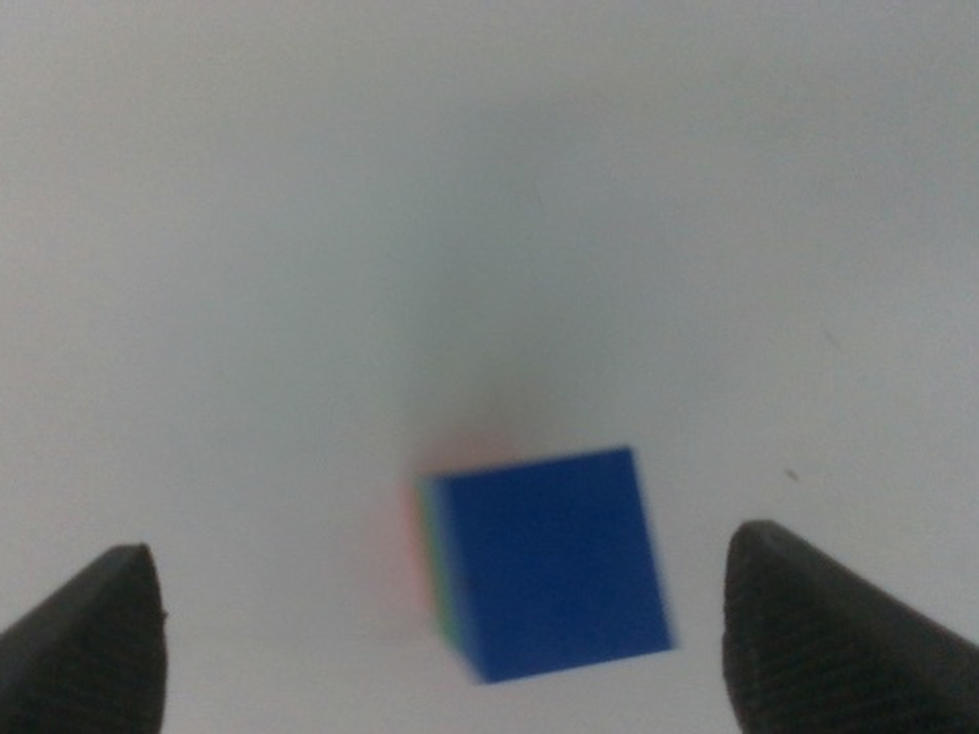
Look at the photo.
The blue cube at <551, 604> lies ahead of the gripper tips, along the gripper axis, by 0.111 m.
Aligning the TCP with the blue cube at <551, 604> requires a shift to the right.
